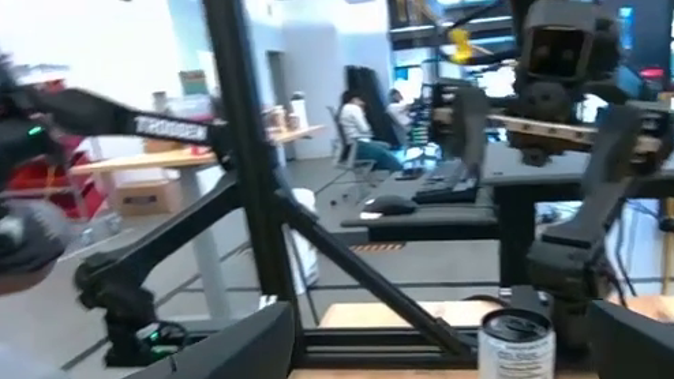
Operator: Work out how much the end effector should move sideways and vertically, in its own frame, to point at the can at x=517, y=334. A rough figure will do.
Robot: 7 centimeters right, 13 centimeters down.
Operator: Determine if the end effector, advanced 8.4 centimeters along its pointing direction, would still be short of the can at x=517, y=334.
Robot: Yes
